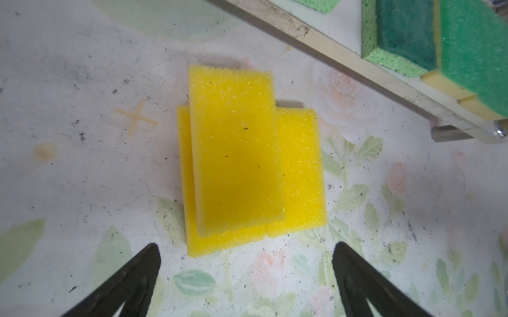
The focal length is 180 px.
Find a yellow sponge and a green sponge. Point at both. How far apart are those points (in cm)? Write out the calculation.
Yellow sponge: at (235, 147), depth: about 13.5 cm
Green sponge: at (397, 29), depth: about 14.5 cm
Offset across the image: about 15.9 cm
Depth offset = 14.5 - 13.5 = 1.0 cm
Straight-line distance = sqrt(offset across the image^2 + depth offset^2) = sqrt(15.9^2 + 1.0^2) = 15.9 cm
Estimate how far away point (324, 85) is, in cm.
22.6
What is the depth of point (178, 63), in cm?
16.8
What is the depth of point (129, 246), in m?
0.14
